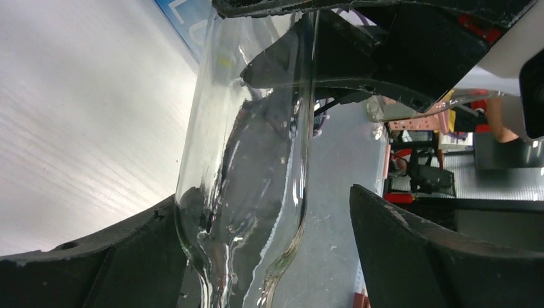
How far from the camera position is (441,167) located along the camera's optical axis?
307.4 centimetres

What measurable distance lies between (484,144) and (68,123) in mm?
3966

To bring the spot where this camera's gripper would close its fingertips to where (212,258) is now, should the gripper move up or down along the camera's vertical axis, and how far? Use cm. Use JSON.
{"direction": "down", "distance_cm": 2.5}

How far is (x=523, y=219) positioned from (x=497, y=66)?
3904mm

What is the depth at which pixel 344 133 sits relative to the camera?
61.5 centimetres

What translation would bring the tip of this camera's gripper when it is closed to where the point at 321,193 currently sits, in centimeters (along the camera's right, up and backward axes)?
(8.2, -5.1, -35.1)

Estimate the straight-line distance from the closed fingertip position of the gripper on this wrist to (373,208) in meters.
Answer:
0.057

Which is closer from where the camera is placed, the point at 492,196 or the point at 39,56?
the point at 39,56

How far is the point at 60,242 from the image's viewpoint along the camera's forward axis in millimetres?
180

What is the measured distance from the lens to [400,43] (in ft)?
0.541

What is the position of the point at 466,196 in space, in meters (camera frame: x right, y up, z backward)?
(2.289, -0.497, -3.319)

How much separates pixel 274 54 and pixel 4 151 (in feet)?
0.549

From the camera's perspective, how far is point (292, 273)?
1.335 feet

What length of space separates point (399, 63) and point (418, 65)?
11 mm

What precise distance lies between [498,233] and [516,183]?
0.593m

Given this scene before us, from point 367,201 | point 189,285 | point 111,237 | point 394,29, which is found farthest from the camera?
point 189,285

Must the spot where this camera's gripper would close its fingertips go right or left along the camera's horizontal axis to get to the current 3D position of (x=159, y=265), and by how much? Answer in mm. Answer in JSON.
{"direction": "left", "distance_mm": 39}

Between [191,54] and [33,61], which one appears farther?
[191,54]

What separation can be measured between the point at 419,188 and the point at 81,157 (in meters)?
3.721

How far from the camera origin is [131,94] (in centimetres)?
22.5

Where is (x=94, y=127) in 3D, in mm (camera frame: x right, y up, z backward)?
(-133, 20, -201)

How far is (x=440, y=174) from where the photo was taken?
3198 mm

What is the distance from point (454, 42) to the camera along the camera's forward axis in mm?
142

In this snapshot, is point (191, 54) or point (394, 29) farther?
point (191, 54)

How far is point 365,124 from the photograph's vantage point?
2.435 feet

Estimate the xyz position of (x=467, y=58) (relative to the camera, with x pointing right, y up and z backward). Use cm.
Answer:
(10.0, 5.0, -14.3)

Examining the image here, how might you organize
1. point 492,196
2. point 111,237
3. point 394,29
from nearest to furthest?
point 111,237 < point 394,29 < point 492,196
